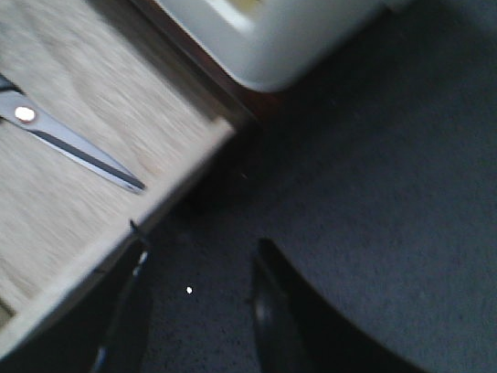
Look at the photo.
Question: Determine if the end effector, advanced 50 millimetres along its pointing direction, would still be short of the drawer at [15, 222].
Answer: Yes.

Question: How far do the fingertips need to slide left or right to match up with the drawer? Answer in a sentence.
Answer: The lateral shift required before the jaws line up with the drawer is 100 millimetres left.

